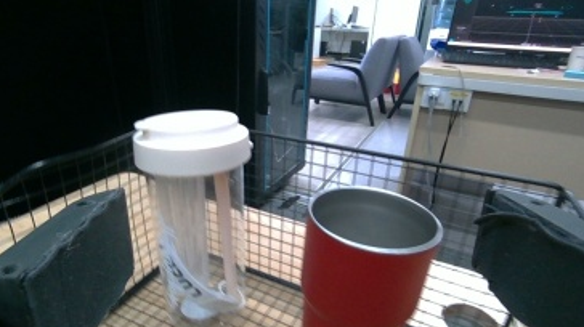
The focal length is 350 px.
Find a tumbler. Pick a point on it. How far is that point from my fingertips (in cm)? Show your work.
Where the fingertips would meet: at (299, 204), depth ≈ 11.2 cm
Tumbler: at (366, 278), depth ≈ 20.2 cm
Forward = object depth − fingertip depth = 20.2 − 11.2 = 9.0 cm
Right of the fingertips ≈ 4.6 cm
Down from the fingertips ≈ 4.9 cm
Straight-line distance = √(forward² + right² + down²) = √(9.0² + 4.6² + 4.9²) = 11.2 cm
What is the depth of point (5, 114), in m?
1.012
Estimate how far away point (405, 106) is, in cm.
354.9
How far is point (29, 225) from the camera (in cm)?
46.6
